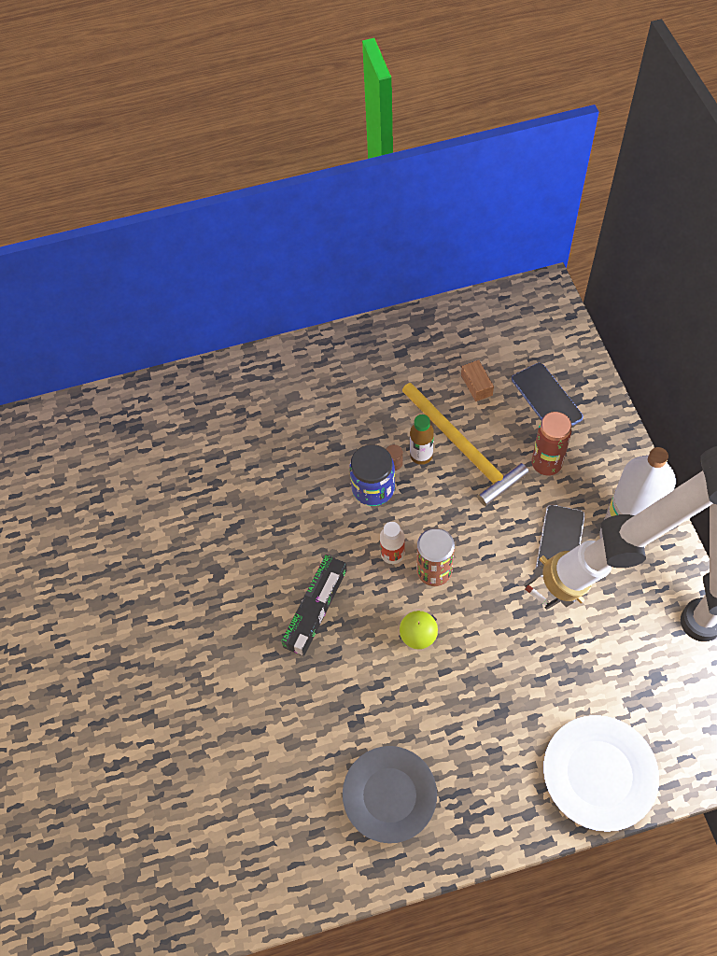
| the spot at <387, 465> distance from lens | 1.89m |
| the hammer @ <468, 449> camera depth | 1.99m |
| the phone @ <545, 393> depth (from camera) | 2.06m |
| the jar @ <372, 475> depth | 1.88m |
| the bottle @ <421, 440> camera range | 1.92m |
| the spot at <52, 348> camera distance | 2.01m |
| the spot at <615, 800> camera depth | 1.68m |
